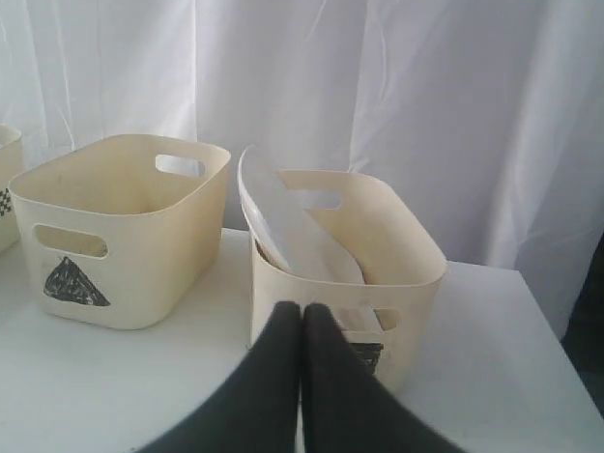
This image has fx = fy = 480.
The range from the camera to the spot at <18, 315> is 550 millimetres.
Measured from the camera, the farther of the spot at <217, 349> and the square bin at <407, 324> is the spot at <217, 349>.
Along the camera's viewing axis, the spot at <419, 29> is 638 millimetres out.
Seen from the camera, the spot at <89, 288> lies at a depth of 496 millimetres.
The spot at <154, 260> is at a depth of 480 millimetres.
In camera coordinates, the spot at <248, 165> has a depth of 479 millimetres.
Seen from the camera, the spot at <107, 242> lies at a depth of 456 millimetres.
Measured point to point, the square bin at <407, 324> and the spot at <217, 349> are 218 millimetres apart.
